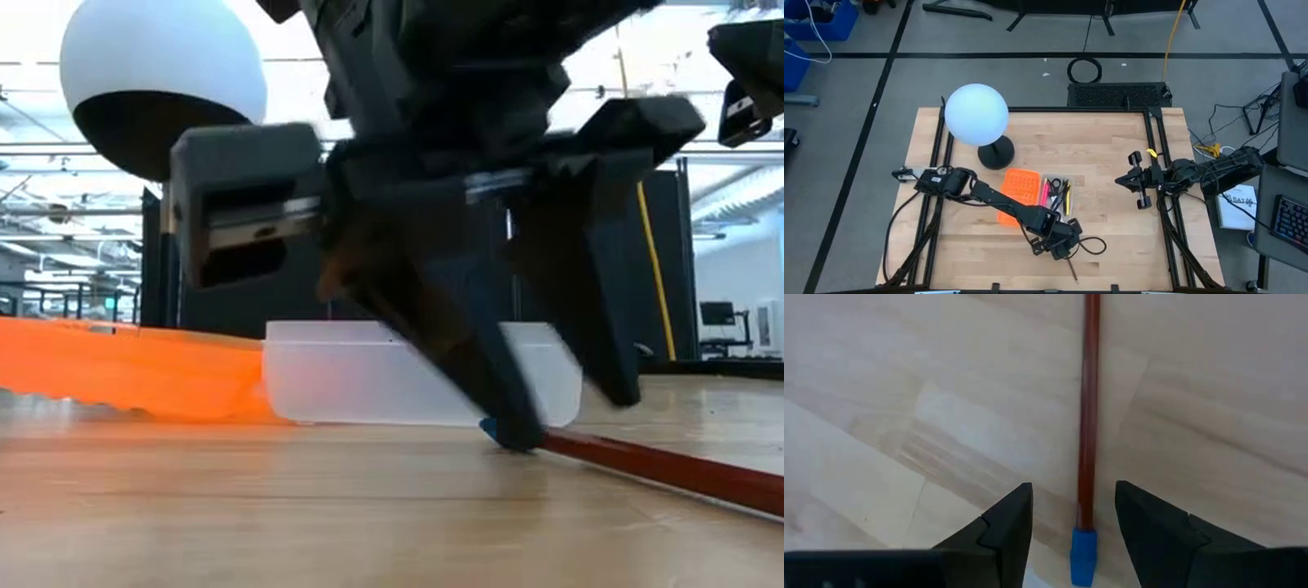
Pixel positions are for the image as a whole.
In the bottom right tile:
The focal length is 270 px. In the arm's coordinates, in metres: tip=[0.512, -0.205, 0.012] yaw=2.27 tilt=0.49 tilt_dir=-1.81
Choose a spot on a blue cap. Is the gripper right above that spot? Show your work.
Blue cap: pixel (1082, 555)
Spot straight below the gripper: (1078, 487)
Offset right in the picture ≈ 0.002 m
Offset up in the picture ≈ -0.030 m
Picture right, in the arm's axes = (cos(yaw), sin(yaw)) = (cos(2.27), sin(2.27)) = (-0.644, 0.765)
Picture up, in the arm's axes = (-sin(yaw), cos(yaw)) = (-0.765, -0.644)
Move = offset right × picture right + offset up × picture up = 0.002 × (-0.644, 0.765) + (-0.030) × (-0.765, -0.644) = (0.022, 0.021) m
Target = tip + move = (0.512, -0.205) + (0.022, 0.021) = (0.534, -0.184) m
Distance to move = √(0.022² + 0.021²) = 0.030 m
Lined up (within 0.02 m)? 0.030 ≥ 0.02, so no
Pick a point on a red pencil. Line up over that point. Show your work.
Red pencil: pixel (1089, 416)
Spot straight below the gripper: (1078, 487)
Offset right in the picture ≈ 0.006 m
Offset up in the picture ≈ 0.032 m
Picture right, in the arm's axes = (cos(yaw), sin(yaw)) = (cos(2.27), sin(2.27)) = (-0.644, 0.765)
Picture up, in the arm's axes = (-sin(yaw), cos(yaw)) = (-0.765, -0.644)
Move = offset right × picture right + offset up × picture up = 0.006 × (-0.644, 0.765) + 0.032 × (-0.765, -0.644) = (-0.028, -0.016) m
Target = tip + move = (0.512, -0.205) + (-0.028, -0.016) = (0.484, -0.221) m
Distance to move = √((-0.028)² + (-0.016)²) = 0.032 m
Lined up before the move (within 0.02 m)? 0.032 ≥ 0.02, so no
